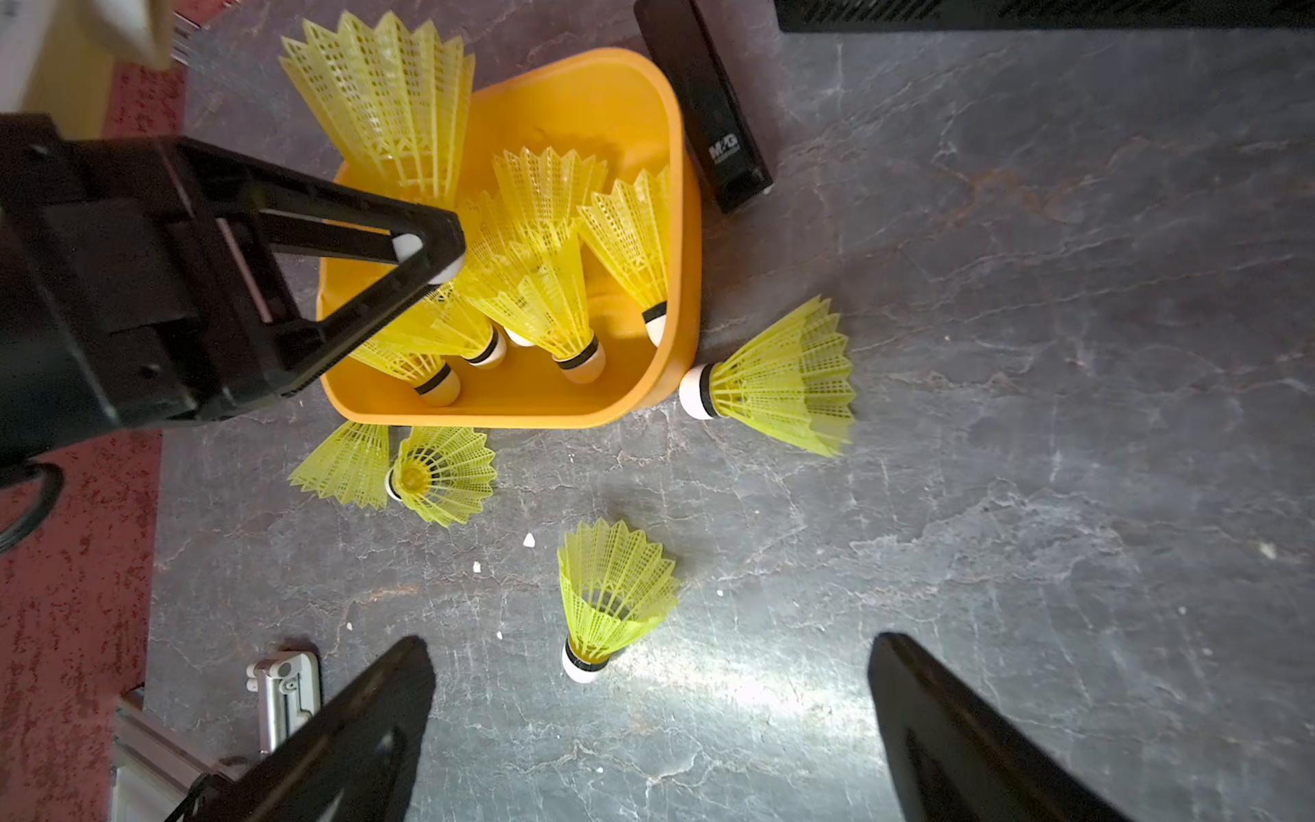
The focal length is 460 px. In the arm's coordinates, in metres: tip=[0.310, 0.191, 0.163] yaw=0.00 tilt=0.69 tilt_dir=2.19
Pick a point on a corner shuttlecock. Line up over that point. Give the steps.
Corner shuttlecock: at (776, 377)
Where the gripper would land: (783, 536)
Error right in the image ≈ 0.007 m
Error up in the image ≈ 0.068 m
Image right, in the arm's axes = (cos(yaw), sin(yaw)) = (cos(0.00), sin(0.00)) = (1.000, 0.000)
Image up, in the arm's axes = (-sin(yaw), cos(yaw)) = (0.000, 1.000)
Move = error right × image right + error up × image up = 0.007 × (1.000, 0.000) + 0.068 × (0.000, 1.000) = (0.007, 0.068) m
Goal = tip + move = (0.310, 0.191) + (0.007, 0.068) = (0.317, 0.259) m
Distance to move = √(0.007² + 0.068²) = 0.068 m
Lined up to begin with (within 0.02 m)? 0.068 ≥ 0.02, so no
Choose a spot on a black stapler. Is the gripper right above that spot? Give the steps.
Black stapler: at (711, 120)
Where the gripper would land: (783, 536)
Error right in the image ≈ -0.023 m
Error up in the image ≈ 0.185 m
Image right, in the arm's axes = (cos(yaw), sin(yaw)) = (cos(0.00), sin(0.00)) = (1.000, 0.000)
Image up, in the arm's axes = (-sin(yaw), cos(yaw)) = (0.000, 1.000)
Move = error right × image right + error up × image up = -0.023 × (1.000, 0.000) + 0.185 × (0.000, 1.000) = (-0.023, 0.185) m
Goal = tip + move = (0.310, 0.191) + (-0.023, 0.185) = (0.287, 0.376) m
Distance to move = √((-0.023)² + 0.185²) = 0.186 m
Lined up (within 0.02 m)? 0.186 ≥ 0.02, so no
